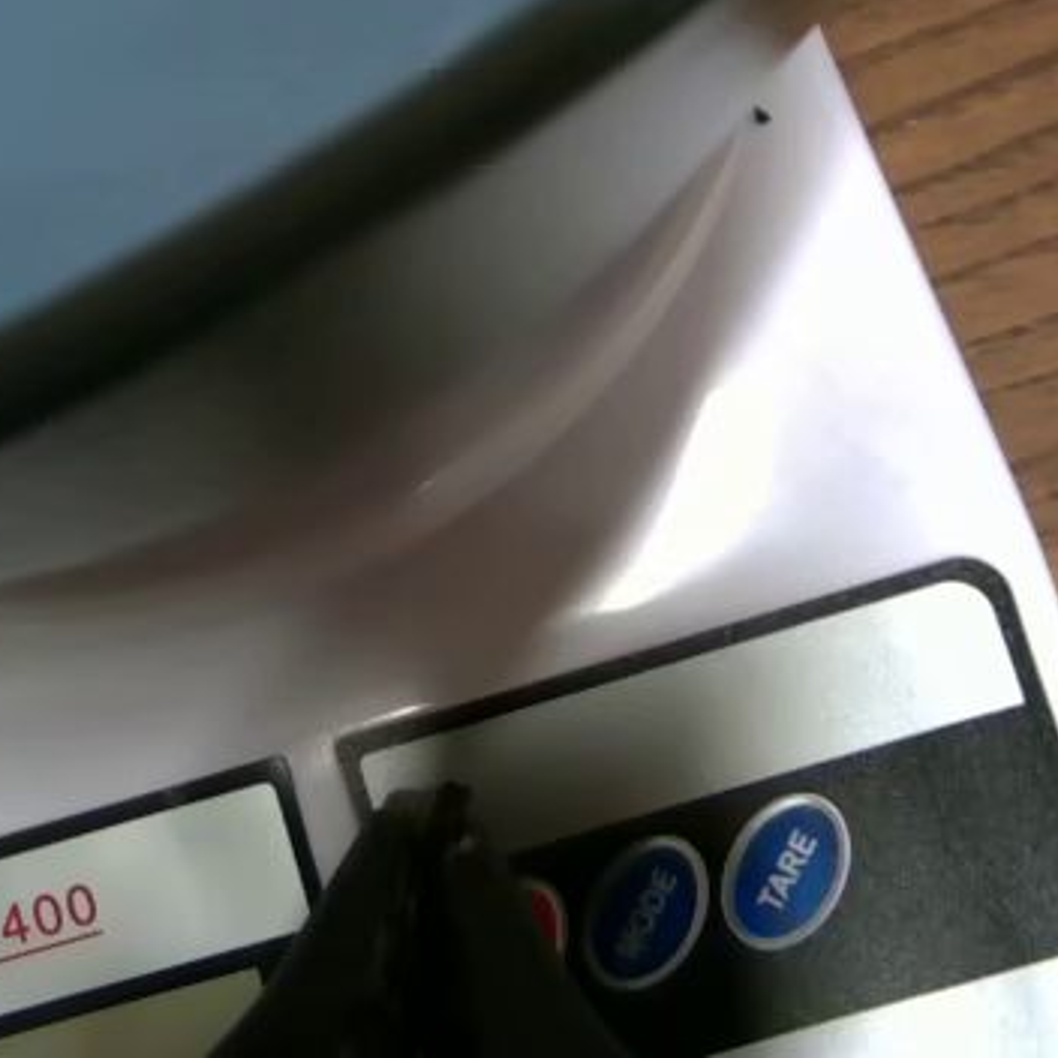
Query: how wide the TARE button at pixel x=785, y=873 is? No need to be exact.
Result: 0.01 m.
